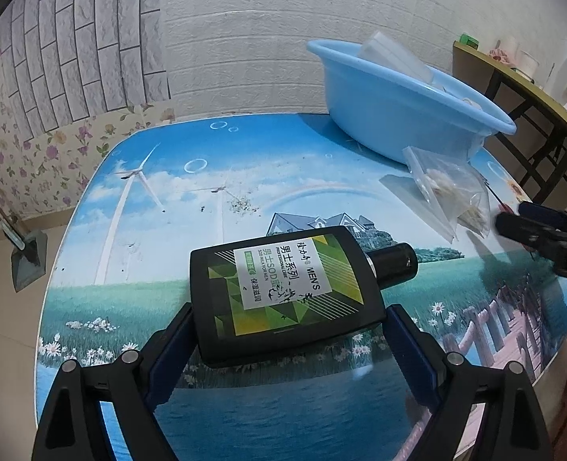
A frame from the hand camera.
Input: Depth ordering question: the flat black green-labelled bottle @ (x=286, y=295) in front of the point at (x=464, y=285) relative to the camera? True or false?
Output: true
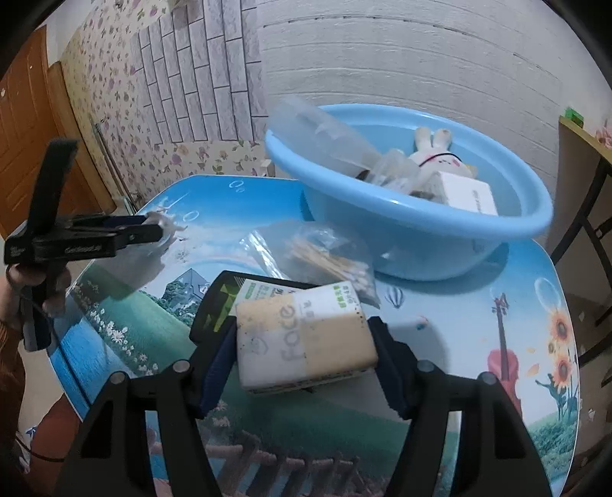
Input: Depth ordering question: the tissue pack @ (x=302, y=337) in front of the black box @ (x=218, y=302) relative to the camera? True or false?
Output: true
